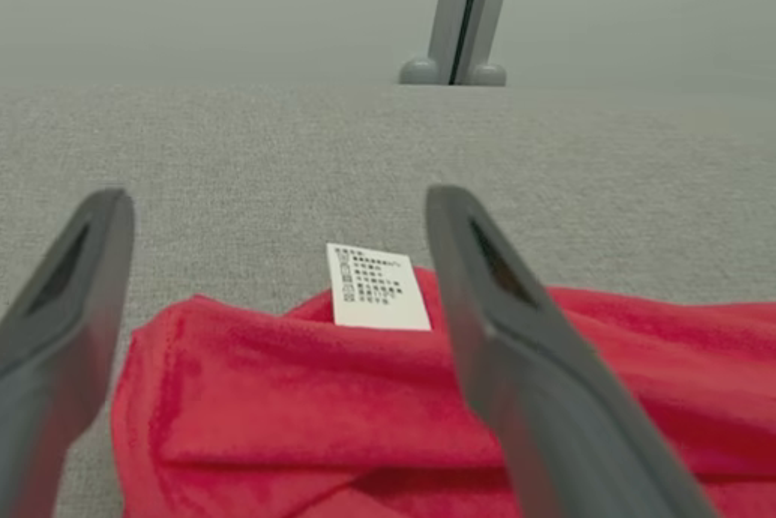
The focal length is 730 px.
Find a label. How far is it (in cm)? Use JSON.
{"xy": [374, 280], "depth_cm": 20.8}
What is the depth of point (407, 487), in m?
0.191
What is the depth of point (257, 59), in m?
0.763
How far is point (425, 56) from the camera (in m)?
0.778
